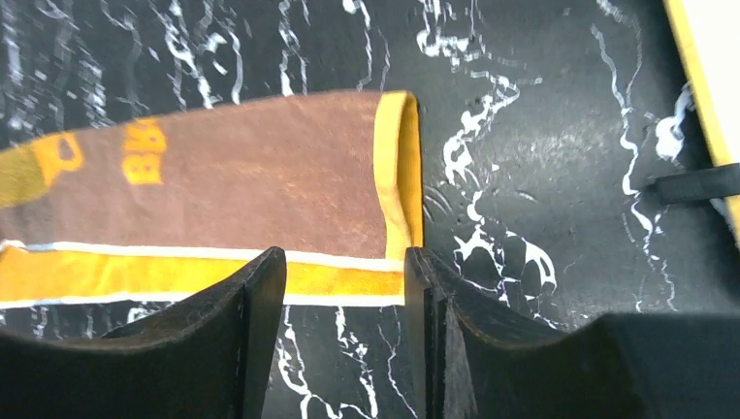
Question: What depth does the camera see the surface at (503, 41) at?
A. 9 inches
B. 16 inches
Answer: A

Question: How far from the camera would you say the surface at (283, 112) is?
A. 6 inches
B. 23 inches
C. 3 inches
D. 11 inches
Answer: D

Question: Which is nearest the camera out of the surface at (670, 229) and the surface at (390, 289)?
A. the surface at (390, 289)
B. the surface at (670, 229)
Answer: B

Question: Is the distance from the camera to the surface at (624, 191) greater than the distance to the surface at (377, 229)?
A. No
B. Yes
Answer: A

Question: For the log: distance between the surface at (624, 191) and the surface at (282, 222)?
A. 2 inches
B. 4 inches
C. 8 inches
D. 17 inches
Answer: C

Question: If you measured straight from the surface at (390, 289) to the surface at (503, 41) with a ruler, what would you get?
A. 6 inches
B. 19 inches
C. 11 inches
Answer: A

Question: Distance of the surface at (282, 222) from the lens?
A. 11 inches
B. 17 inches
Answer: A

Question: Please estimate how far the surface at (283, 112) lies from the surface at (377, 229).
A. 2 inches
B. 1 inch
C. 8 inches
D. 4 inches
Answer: D

